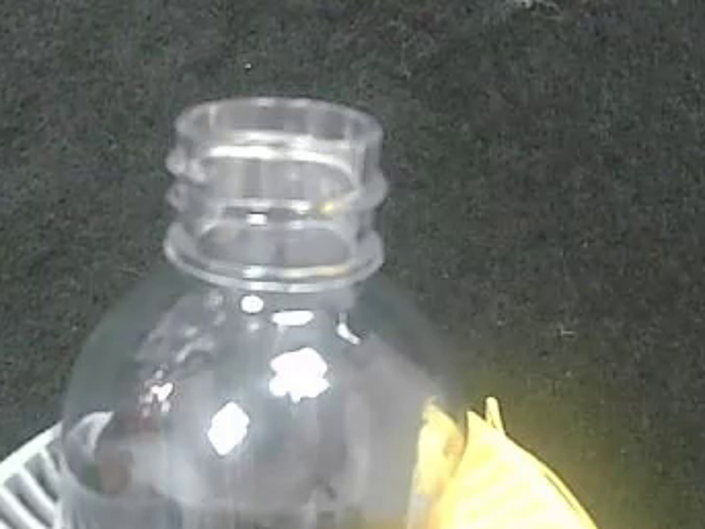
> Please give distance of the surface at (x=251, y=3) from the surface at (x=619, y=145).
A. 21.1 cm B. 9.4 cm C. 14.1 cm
B
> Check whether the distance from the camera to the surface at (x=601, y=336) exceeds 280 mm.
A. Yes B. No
B
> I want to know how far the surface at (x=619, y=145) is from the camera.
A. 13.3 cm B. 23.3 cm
B
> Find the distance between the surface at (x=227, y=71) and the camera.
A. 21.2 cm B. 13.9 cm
A
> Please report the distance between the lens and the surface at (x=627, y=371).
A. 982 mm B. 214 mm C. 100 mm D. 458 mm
B
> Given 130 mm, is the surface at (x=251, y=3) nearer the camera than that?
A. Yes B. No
B
